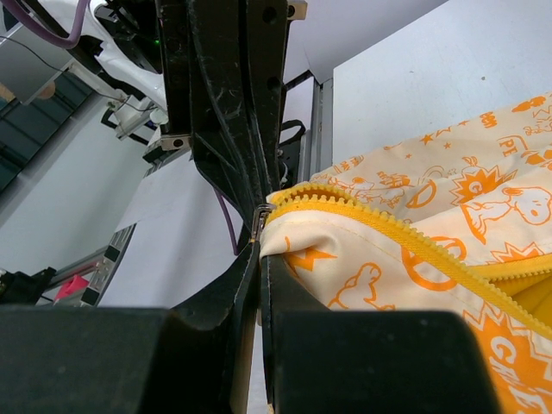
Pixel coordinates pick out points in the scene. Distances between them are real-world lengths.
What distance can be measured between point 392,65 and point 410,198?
0.337 metres

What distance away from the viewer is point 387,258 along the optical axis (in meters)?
0.129

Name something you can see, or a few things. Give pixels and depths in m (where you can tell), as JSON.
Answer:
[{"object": "slider", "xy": [260, 218]}, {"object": "yellow zipper teeth", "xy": [405, 234], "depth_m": 0.133}]

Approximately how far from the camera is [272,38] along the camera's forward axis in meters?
0.171

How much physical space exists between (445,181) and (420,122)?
0.167 meters

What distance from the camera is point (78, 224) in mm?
2163

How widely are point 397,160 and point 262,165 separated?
27.1 centimetres

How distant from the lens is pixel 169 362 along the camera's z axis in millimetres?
31

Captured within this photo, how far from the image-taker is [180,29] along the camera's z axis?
6.63 inches

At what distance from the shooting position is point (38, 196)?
6.850 ft

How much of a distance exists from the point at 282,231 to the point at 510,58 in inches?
17.05

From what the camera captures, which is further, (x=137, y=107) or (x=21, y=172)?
(x=21, y=172)

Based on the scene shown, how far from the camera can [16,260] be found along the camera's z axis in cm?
192.6

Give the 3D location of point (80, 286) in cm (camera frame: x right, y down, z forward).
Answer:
(-46.0, 17.5, 78.7)

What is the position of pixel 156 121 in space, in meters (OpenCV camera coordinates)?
(-0.412, -0.314, 1.160)

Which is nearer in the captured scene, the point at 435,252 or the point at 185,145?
the point at 435,252

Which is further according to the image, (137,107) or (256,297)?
(137,107)

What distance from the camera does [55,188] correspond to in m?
2.159
